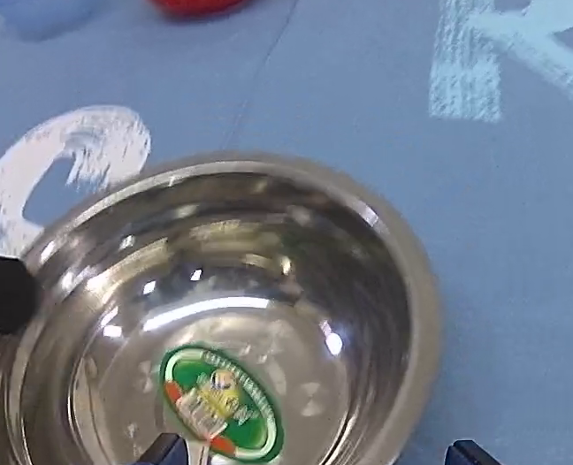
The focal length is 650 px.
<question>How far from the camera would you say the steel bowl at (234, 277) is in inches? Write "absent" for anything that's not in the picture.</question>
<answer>9.2 inches.</answer>
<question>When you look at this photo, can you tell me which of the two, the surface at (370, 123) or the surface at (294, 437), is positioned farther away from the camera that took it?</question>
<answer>The surface at (370, 123).</answer>
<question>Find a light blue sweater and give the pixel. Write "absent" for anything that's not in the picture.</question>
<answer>absent</answer>
